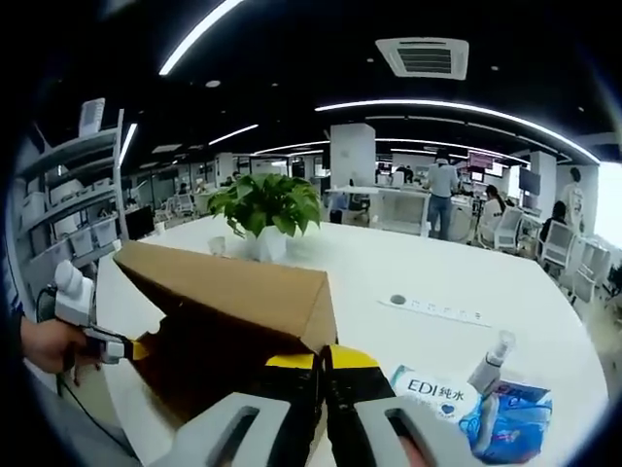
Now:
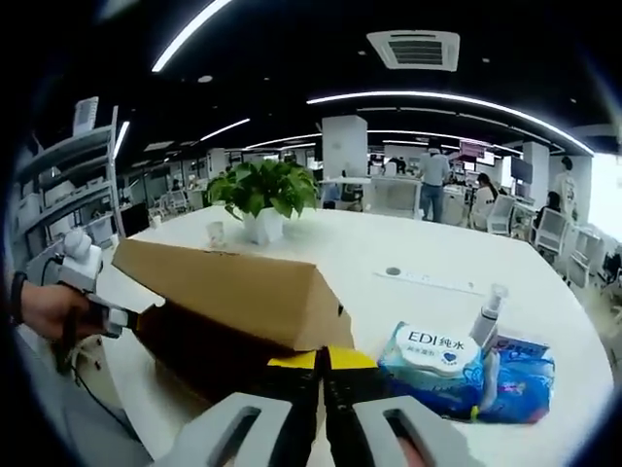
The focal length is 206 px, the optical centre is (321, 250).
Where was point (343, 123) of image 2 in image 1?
[351, 131]
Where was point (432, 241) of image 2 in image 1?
[440, 263]
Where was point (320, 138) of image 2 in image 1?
[328, 146]
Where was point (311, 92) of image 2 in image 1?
[319, 99]
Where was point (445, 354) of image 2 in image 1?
[443, 406]
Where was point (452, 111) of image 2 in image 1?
[460, 120]
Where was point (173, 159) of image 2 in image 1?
[181, 161]
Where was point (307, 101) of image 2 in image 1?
[315, 108]
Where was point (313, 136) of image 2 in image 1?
[321, 143]
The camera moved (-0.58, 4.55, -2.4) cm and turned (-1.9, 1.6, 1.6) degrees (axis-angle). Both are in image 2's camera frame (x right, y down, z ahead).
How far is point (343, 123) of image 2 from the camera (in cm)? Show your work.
Same point in image 1: (351, 131)
Lens distortion: too large to triangulate
Estimated depth: about 473.8 cm
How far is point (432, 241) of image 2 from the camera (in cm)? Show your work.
Same point in image 1: (440, 263)
Lens distortion: too large to triangulate
Estimated depth: about 68.7 cm
